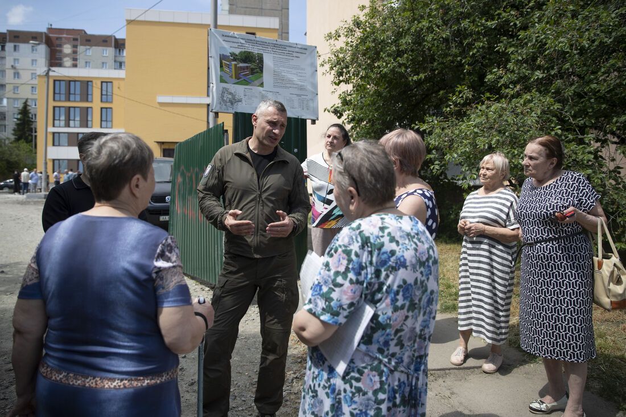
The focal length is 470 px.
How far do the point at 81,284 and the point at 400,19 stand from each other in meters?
9.08

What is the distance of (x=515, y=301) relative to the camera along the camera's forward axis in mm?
6082

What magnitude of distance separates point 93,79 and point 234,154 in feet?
192

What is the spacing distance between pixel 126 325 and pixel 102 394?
0.24 m

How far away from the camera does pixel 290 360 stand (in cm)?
434

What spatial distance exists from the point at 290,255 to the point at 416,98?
27.7 feet

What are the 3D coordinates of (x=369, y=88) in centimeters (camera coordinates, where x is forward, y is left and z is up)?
(1061, -126, 271)

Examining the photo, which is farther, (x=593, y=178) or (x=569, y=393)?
(x=593, y=178)

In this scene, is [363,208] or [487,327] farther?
[487,327]

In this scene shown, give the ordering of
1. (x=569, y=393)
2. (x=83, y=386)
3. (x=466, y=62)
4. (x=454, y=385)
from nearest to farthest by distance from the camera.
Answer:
(x=83, y=386) → (x=569, y=393) → (x=454, y=385) → (x=466, y=62)

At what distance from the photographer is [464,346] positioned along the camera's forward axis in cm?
436

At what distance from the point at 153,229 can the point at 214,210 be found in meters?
1.56

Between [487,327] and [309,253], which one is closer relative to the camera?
[309,253]

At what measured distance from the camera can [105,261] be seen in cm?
156

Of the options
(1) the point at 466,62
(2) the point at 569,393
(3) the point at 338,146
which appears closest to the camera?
(2) the point at 569,393

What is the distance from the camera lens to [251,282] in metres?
3.16

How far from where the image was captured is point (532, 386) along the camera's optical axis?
151 inches

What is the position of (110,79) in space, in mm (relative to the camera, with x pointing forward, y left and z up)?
(54781, 23617, 15005)

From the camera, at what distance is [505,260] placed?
4.13 m

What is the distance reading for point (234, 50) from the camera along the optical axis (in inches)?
228

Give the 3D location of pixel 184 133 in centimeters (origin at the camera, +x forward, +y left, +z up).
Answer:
(3712, 1012, 590)

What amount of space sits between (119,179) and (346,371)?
109 cm

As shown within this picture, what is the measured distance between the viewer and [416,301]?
1771 millimetres
